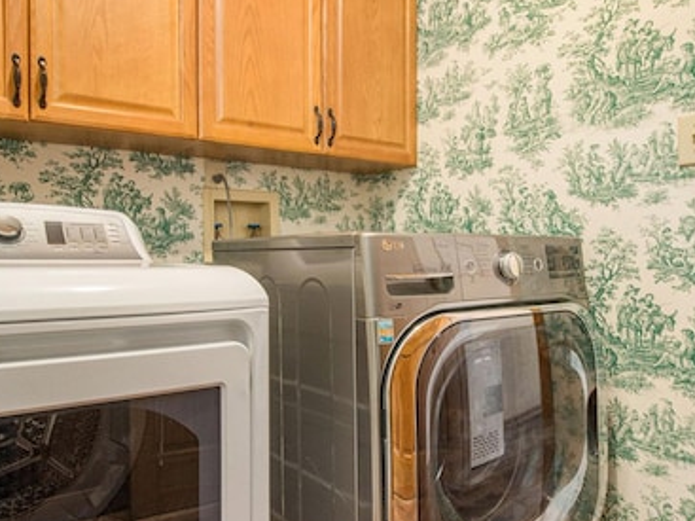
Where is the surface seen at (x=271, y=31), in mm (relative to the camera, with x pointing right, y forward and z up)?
(-228, 1725, 688)

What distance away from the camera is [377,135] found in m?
1.98

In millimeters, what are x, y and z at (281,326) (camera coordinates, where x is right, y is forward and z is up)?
(-157, 1331, -159)

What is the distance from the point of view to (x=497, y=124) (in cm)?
183

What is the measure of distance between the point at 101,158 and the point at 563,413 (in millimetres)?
1498

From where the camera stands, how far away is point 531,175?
1733 millimetres

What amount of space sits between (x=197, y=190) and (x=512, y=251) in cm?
109

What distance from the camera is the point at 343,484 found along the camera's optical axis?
1113 mm

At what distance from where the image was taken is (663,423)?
55.7 inches

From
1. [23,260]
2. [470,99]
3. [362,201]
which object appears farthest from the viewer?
[362,201]

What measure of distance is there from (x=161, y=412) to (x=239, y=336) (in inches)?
6.9

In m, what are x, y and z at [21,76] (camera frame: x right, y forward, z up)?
(-0.76, 1.33, 0.43)

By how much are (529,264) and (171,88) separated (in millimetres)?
1043

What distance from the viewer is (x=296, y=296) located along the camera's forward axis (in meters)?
1.27

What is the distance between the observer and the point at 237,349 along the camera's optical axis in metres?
0.95

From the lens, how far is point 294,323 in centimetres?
128

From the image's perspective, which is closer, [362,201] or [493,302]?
[493,302]

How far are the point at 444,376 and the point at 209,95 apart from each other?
1.02 m

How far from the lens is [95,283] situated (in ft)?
2.70

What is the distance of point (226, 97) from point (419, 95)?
79 cm

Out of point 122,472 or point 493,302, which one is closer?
point 122,472

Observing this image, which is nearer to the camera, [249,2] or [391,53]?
[249,2]

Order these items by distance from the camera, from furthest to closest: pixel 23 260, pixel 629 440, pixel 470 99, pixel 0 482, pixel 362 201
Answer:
pixel 362 201
pixel 470 99
pixel 629 440
pixel 23 260
pixel 0 482
